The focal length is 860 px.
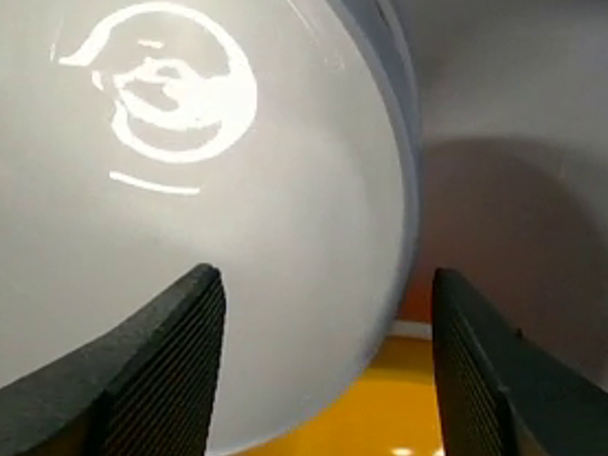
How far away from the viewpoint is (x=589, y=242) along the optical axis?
0.237 m

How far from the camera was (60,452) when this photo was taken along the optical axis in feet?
0.245

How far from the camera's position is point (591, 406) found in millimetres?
86

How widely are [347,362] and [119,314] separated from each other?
0.057 metres

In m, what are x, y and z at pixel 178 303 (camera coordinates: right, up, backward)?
(-0.018, -0.011, -0.124)

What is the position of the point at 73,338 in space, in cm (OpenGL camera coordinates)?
(-4.7, -2.3, -18.2)

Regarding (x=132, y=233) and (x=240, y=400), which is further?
(x=132, y=233)

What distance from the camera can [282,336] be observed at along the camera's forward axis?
0.169 metres

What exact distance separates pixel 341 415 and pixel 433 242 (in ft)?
0.180

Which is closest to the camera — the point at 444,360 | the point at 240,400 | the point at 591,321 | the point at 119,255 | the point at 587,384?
the point at 587,384

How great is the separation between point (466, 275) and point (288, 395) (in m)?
0.102

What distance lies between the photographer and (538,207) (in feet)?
0.768

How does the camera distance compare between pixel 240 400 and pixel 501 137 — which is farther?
pixel 501 137

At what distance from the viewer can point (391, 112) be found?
129mm

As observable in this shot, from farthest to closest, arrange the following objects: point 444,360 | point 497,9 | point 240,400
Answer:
point 497,9 → point 240,400 → point 444,360

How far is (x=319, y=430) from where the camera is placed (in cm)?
24.2

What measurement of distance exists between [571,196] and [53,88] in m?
0.136

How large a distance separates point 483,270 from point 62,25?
0.443ft

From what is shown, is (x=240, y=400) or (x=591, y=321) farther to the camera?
(x=591, y=321)

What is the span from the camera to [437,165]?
0.762 feet

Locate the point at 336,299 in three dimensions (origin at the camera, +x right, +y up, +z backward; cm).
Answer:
(0.6, -1.3, -16.1)

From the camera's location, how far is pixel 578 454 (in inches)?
2.78

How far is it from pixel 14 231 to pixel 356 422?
0.356 feet
